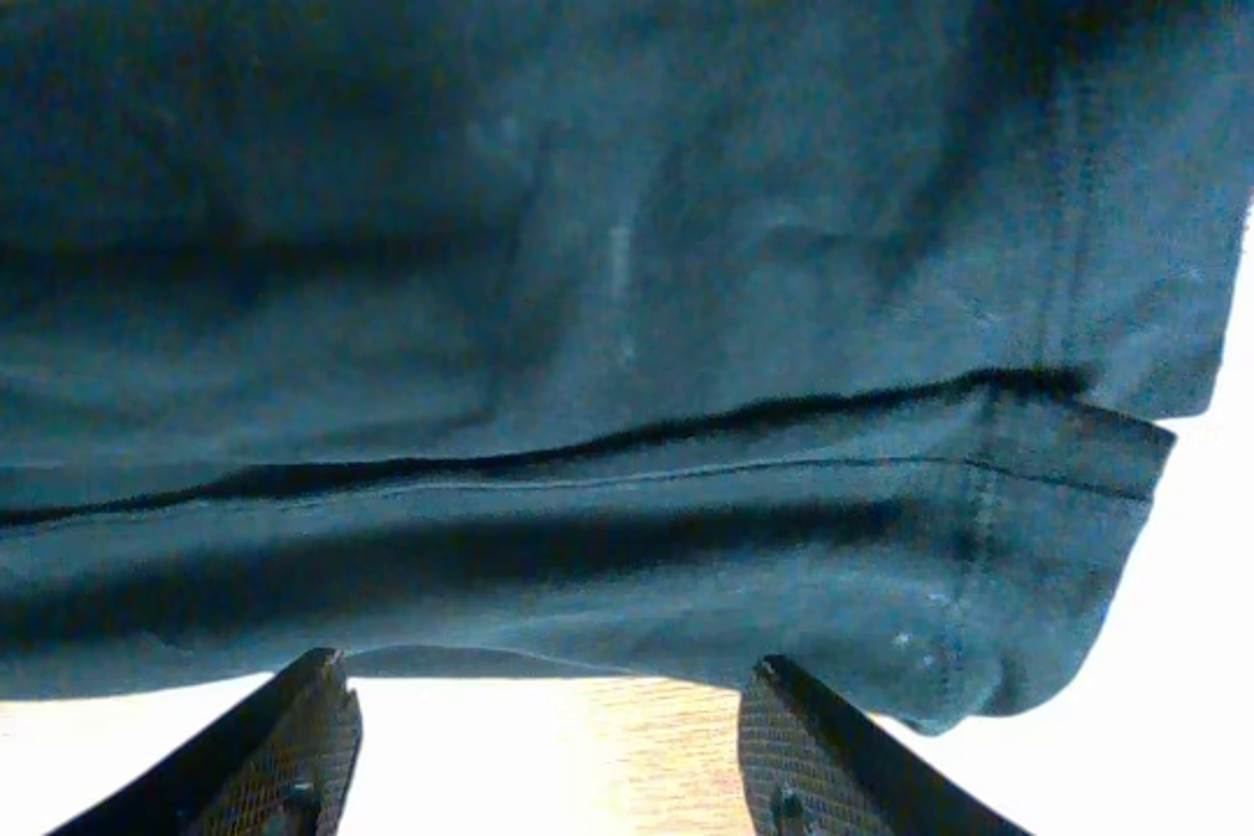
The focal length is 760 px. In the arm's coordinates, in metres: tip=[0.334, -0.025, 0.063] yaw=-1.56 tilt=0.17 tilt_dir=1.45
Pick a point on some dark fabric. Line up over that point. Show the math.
Dark fabric: pixel (609, 335)
Where the gripper would land: (609, 441)
Gap right in the image ~ -0.001 m
Gap up in the image ~ 0.024 m
Image right, in the arm's axes = (cos(yaw), sin(yaw)) = (cos(-1.56), sin(-1.56)) = (0.011, -1.000)
Image up, in the arm's axes = (-sin(yaw), cos(yaw)) = (1.000, 0.011)
Move = gap right * image right + gap up * image up = -0.001 * (0.011, -1.000) + 0.024 * (1.000, 0.011) = (0.024, 0.001) m
Target = tip + move = (0.334, -0.025) + (0.024, 0.001) = (0.358, -0.024) m
Distance to move = sqrt(0.024**2 + 0.001**2) = 0.024 m
Lined up to begin with (within 0.02 m)? 0.024 >= 0.02, so no
